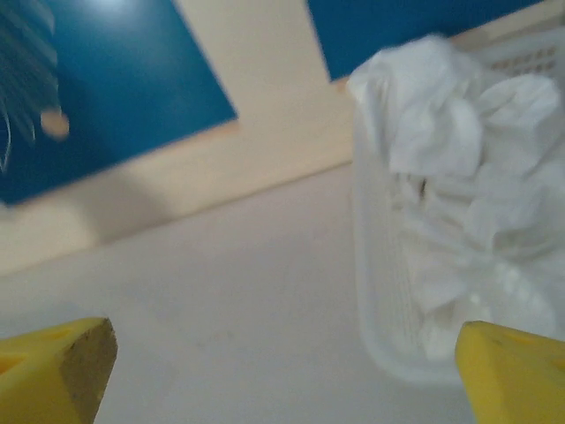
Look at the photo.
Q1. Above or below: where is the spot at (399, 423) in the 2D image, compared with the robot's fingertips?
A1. below

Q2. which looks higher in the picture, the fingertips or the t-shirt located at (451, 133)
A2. the t-shirt located at (451, 133)

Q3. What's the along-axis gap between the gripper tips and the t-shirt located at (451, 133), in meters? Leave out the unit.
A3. 0.254

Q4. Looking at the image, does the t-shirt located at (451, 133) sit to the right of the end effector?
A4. yes

